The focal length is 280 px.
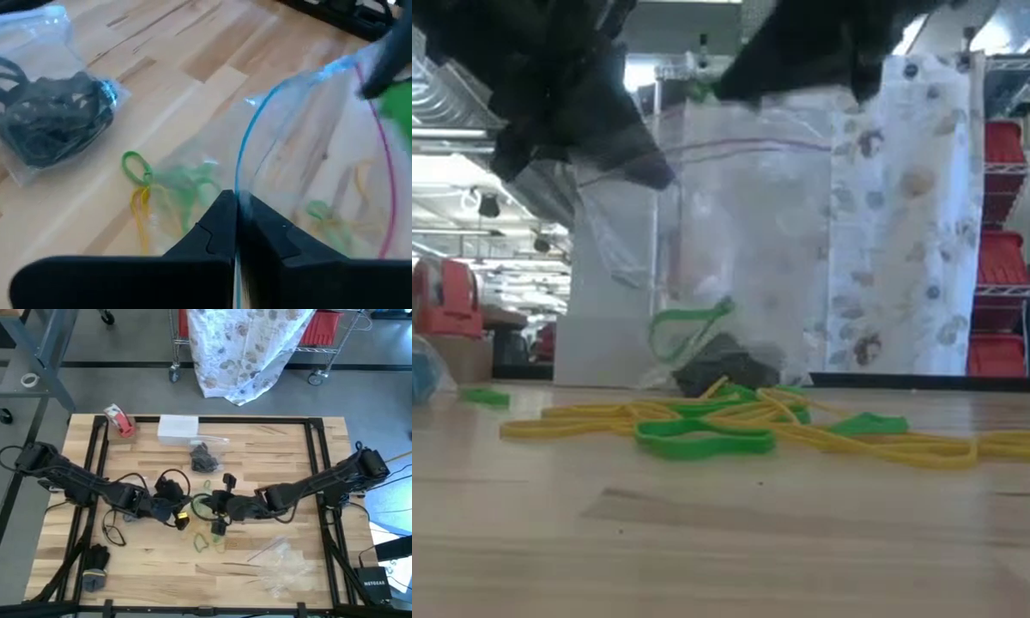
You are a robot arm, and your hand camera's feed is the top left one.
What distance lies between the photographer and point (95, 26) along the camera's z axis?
15.33 inches

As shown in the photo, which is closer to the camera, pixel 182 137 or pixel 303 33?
pixel 182 137

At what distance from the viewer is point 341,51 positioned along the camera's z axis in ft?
1.44

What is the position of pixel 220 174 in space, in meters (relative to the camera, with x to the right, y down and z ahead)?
(0.015, 0.020, 0.279)

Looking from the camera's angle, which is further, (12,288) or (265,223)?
(265,223)

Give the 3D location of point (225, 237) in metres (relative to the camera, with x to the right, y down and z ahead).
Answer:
(0.005, 0.020, 0.068)

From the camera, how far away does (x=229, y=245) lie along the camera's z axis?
6.4 cm

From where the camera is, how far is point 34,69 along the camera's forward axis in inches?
10.20

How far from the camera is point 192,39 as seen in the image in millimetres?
404

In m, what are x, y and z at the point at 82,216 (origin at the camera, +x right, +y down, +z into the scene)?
(-0.106, 0.053, 0.235)

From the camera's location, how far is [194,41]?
40.0 cm

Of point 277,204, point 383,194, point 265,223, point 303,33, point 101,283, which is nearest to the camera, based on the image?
point 101,283

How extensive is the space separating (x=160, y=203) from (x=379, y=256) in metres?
0.20

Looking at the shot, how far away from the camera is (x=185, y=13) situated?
0.44 metres

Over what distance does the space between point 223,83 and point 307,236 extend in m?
0.31

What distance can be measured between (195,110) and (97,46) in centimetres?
16.5

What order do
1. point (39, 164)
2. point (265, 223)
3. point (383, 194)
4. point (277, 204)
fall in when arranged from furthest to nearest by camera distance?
point (383, 194)
point (277, 204)
point (39, 164)
point (265, 223)

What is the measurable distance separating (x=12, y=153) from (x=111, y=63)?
0.18 meters

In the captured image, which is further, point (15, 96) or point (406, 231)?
point (406, 231)

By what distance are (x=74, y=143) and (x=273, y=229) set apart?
21.4cm

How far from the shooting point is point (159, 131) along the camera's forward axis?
0.30 meters

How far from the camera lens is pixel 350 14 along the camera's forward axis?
467 mm

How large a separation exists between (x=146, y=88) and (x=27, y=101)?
136 mm
